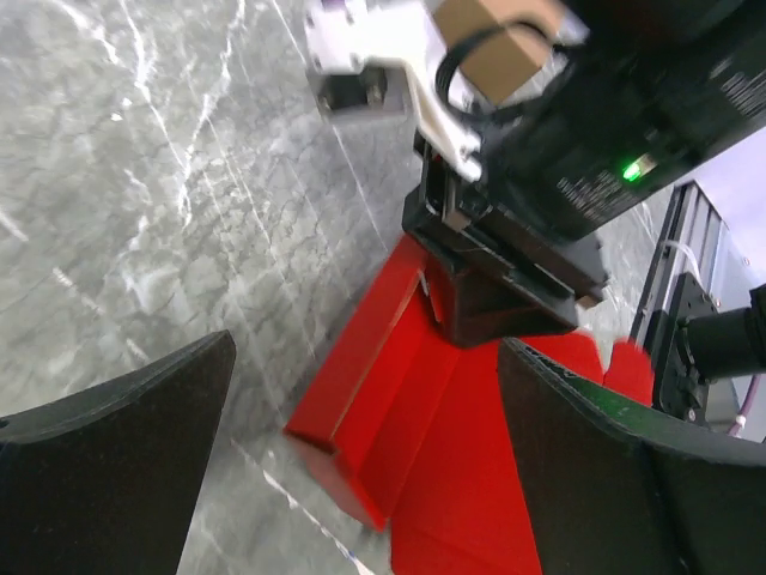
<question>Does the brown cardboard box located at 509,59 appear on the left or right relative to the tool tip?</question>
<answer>right</answer>
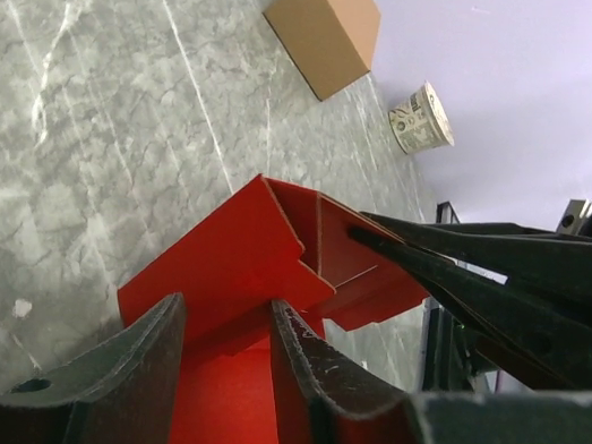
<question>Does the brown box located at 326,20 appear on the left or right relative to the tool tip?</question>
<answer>right</answer>
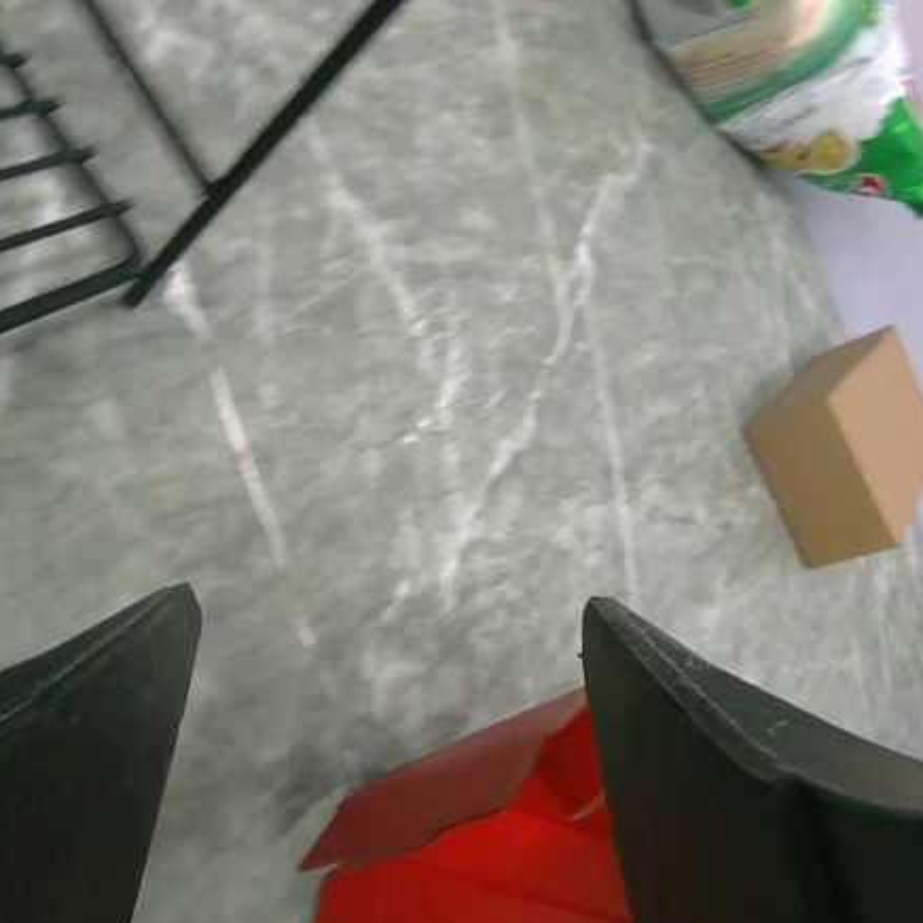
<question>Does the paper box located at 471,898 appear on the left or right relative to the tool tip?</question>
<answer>right</answer>
